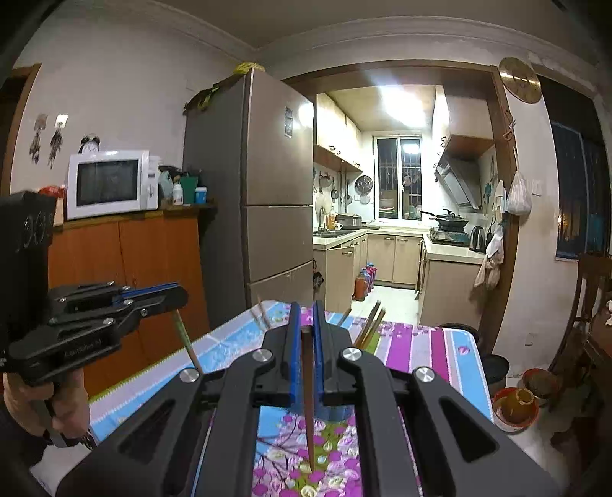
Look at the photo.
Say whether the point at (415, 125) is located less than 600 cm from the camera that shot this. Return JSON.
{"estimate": true}

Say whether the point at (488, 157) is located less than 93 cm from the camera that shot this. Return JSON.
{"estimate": false}

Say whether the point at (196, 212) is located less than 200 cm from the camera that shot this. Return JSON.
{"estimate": true}

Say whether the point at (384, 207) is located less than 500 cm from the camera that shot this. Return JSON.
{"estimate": true}

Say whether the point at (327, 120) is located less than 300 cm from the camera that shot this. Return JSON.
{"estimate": true}

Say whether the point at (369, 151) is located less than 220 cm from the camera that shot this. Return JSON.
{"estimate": false}

